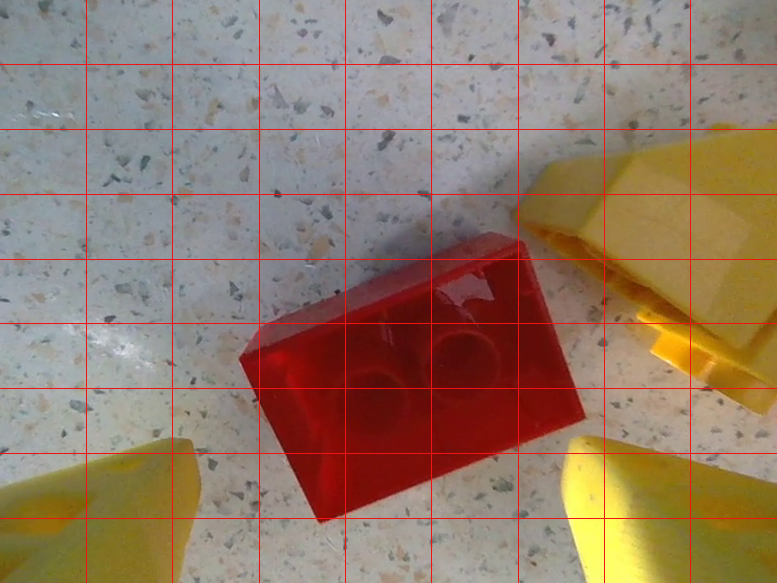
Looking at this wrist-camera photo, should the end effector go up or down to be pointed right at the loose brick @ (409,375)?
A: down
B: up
B
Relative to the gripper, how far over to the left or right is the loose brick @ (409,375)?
0.5 centimeters right.
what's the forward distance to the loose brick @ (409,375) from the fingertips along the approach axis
0.6 centimeters.
